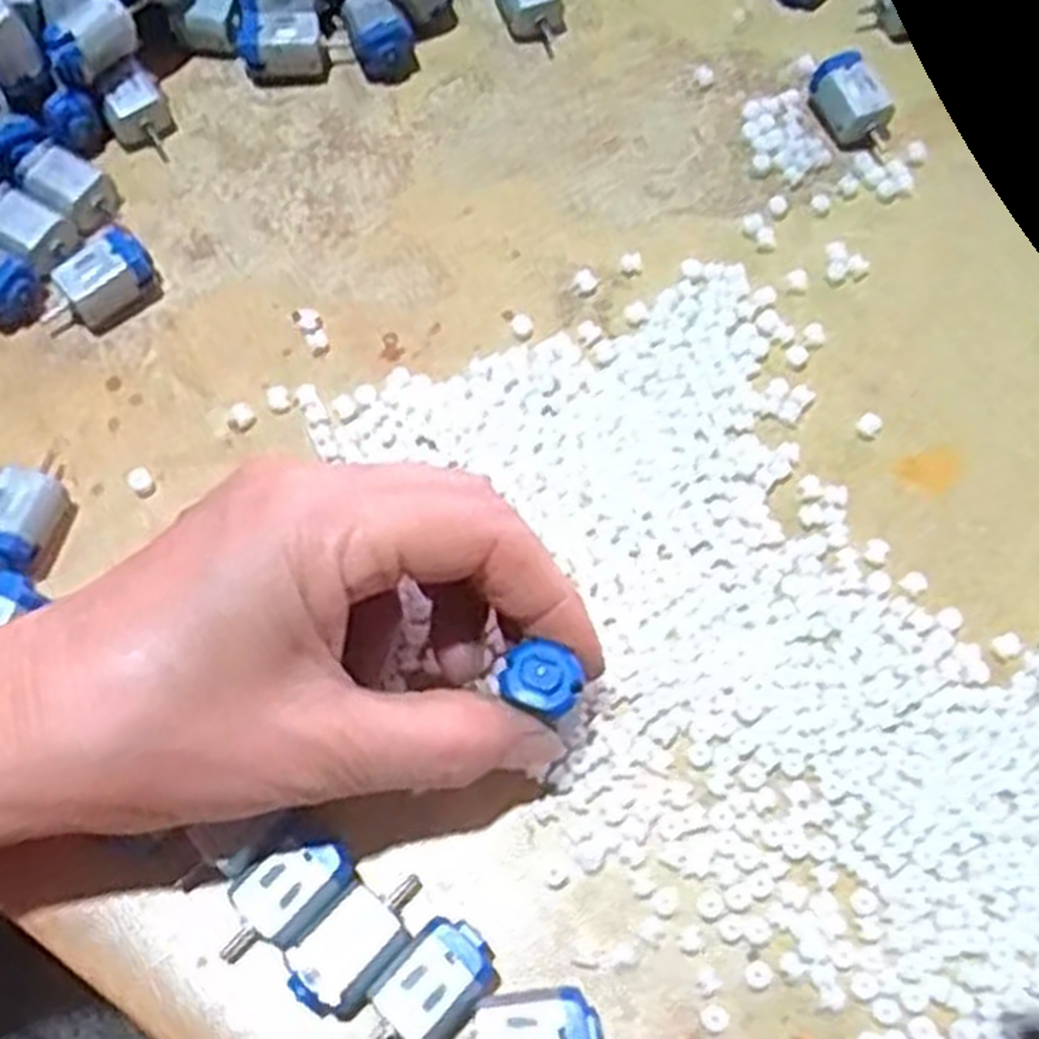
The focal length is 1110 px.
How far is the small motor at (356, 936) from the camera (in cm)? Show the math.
Opposite edges: (296, 1000), (419, 878)
Physical size ≈ 4.0 cm
Size in pixels = √((419 - 296)² + (1000 - 878)²) = 173 px
Depth = focal length × physical size / size in pixels = 1110 × 4.0 / 173 = 25.7 cm
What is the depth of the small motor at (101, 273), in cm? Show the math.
Opposite edges: (42, 322), (149, 254)
Physical size ≈ 3.8 cm
Size in pixels = √((149 - 42)² + (322 - 254)²) = 127 px
Depth = focal length × physical size / size in pixels = 1110 × 3.8 / 127 = 33.2 cm
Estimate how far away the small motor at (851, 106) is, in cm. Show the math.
Opposite edges: (820, 62), (875, 143)
Physical size ≈ 3.2 cm
Size in pixels = √((875 - 820)² + (143 - 62)²) = 98 px
Depth = focal length × physical size / size in pixels = 1110 × 3.2 / 98 = 36.2 cm
